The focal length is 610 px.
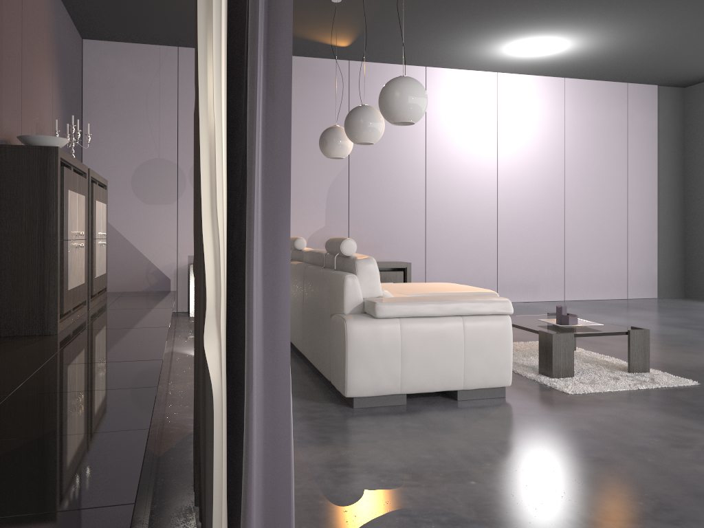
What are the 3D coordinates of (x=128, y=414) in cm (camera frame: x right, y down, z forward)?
(-71, 57, 193)

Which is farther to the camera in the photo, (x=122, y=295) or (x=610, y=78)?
(x=610, y=78)

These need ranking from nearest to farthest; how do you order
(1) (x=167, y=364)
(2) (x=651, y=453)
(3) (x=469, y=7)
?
(2) (x=651, y=453)
(1) (x=167, y=364)
(3) (x=469, y=7)

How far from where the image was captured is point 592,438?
2617 millimetres

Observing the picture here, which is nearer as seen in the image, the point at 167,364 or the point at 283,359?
the point at 283,359

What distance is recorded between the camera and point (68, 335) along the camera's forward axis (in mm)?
3457

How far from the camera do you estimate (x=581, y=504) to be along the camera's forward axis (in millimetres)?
1965

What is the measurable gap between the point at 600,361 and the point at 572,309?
3.22 meters

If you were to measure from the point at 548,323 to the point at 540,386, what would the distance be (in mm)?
738

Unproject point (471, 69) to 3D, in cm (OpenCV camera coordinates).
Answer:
(152, -210, 777)

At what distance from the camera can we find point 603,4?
5596 mm

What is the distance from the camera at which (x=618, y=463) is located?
2324 millimetres

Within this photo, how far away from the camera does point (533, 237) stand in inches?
317

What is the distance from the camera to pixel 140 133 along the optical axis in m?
6.77

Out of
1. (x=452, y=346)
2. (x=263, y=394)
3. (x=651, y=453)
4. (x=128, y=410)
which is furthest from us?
(x=452, y=346)

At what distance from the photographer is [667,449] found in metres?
2.48

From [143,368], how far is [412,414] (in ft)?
4.18

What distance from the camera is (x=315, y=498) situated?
2.01 metres

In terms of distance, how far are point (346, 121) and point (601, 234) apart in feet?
17.1

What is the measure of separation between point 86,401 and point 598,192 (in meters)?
7.65

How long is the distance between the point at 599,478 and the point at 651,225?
7233 mm

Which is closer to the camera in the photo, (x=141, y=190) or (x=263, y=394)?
(x=263, y=394)

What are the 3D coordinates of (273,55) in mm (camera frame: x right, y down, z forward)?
(-180, -409, 1395)
